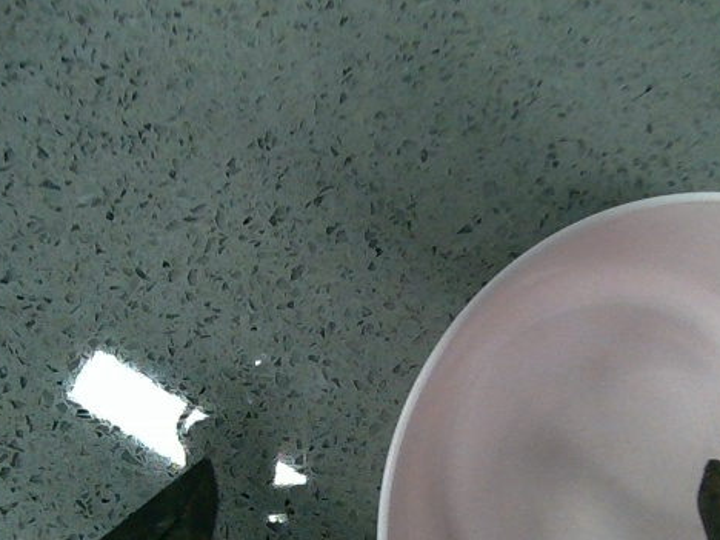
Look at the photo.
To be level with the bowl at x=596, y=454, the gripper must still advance 3.6 centimetres.
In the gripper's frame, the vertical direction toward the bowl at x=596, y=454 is down.
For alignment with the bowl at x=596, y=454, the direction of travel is right.
